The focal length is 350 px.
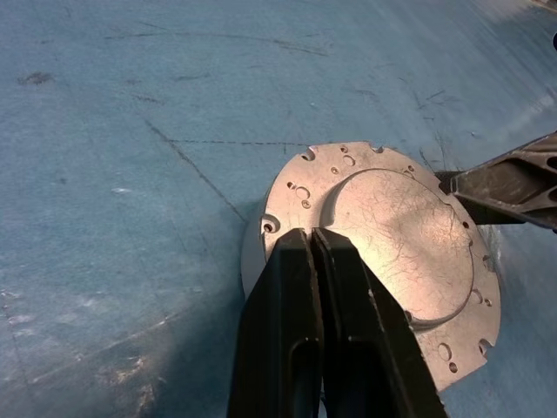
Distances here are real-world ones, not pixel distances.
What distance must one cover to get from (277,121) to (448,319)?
0.433 ft

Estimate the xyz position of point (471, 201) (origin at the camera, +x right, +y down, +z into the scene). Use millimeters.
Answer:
(87, -3, 153)

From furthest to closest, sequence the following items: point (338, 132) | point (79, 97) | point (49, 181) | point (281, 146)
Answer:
point (338, 132)
point (281, 146)
point (79, 97)
point (49, 181)

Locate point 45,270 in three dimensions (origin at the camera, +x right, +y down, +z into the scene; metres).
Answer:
(-0.076, 0.020, 0.110)

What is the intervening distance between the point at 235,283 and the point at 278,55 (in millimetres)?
163

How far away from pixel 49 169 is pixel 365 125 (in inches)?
7.11

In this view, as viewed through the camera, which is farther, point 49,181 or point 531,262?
point 531,262

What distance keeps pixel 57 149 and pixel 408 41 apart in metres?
0.33

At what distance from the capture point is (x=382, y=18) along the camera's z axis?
33.9cm

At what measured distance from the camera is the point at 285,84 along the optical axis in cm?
21.5

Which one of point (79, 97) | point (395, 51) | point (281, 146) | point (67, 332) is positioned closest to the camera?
point (67, 332)

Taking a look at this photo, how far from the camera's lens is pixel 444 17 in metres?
0.42

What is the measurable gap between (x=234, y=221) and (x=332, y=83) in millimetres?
141

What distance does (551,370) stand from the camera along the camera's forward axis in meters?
0.19

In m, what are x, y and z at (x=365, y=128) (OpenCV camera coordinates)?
(0.058, -0.053, 0.227)

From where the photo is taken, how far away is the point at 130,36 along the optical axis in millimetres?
181

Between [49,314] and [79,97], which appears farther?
[79,97]

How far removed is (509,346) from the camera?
18.2 centimetres

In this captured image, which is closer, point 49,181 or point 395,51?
point 49,181

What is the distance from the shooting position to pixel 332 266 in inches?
2.98

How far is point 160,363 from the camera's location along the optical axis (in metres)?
0.11

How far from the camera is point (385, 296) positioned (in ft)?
0.23

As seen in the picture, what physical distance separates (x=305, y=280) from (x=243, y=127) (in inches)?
4.94
